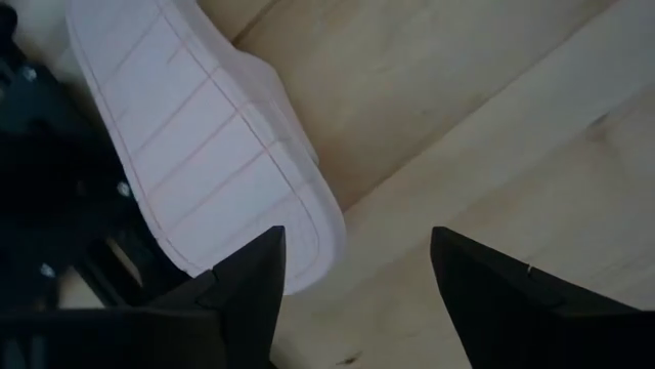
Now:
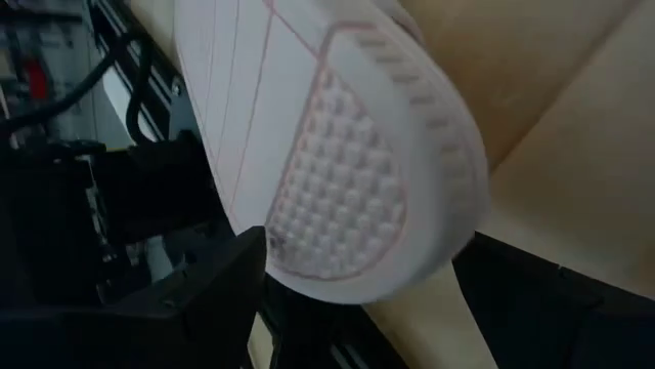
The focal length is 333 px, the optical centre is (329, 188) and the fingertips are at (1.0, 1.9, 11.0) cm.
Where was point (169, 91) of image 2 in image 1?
[11, 73]
